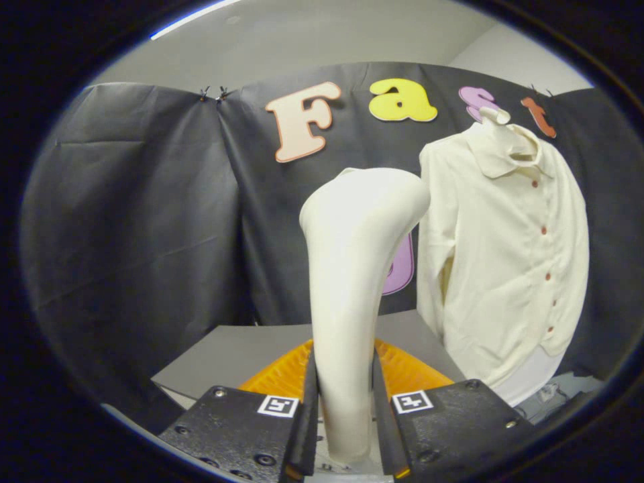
- measured depth of point (231, 370): 12.0 in.
- point (199, 300) depth (from camera): 20.1 in.
- deeper object, point (277, 388) vs point (253, 302): Point (253, 302).
